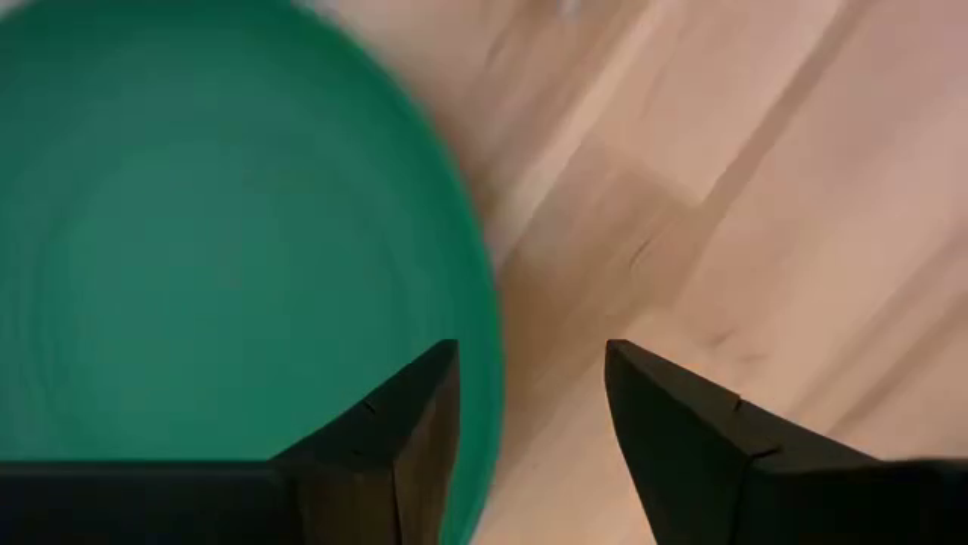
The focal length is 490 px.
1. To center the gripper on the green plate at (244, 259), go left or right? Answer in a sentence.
For the green plate, it's left.
